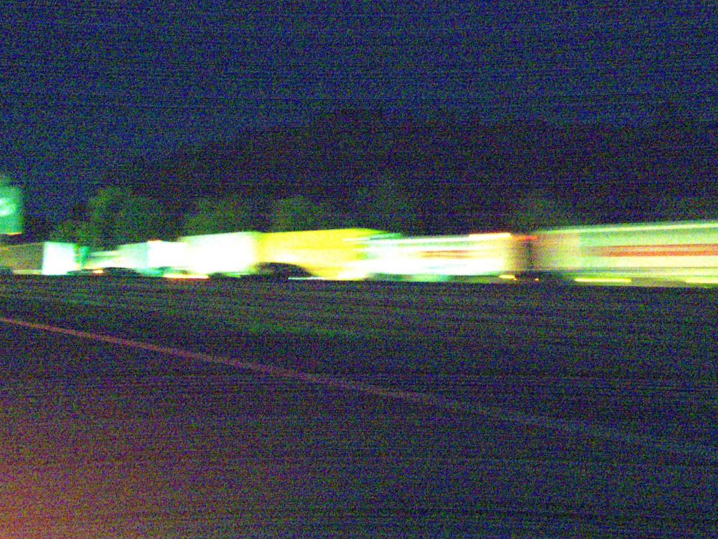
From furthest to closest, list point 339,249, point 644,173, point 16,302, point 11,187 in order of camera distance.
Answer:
point 644,173 > point 339,249 > point 11,187 > point 16,302

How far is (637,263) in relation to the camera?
53.4ft

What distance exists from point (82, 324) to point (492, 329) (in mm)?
10337

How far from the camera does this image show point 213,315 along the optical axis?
10.4 m

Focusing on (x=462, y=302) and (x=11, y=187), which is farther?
(x=11, y=187)

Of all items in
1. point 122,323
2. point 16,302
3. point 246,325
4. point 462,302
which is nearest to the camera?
point 462,302

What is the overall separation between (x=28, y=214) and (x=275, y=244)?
13114mm

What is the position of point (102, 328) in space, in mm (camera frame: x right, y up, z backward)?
(-5880, -1300, -11968)

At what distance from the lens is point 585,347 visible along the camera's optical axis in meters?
5.99

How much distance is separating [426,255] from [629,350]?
1538cm

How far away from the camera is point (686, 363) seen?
209 inches

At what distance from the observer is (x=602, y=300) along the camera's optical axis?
5889 mm

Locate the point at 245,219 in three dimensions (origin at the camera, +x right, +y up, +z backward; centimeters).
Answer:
(-1118, 475, -5167)

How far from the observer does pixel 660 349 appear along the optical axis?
5551 millimetres

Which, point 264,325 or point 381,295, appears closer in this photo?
point 381,295

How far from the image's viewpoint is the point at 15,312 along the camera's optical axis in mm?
17062

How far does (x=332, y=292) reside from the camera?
8502 mm

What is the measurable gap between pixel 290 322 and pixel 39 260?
152ft

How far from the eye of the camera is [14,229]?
73.1 feet

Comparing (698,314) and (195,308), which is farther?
(195,308)

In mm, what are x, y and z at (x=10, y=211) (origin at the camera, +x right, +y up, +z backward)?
(-14902, 2414, -22158)

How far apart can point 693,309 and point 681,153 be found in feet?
226

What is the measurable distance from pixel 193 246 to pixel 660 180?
164 feet
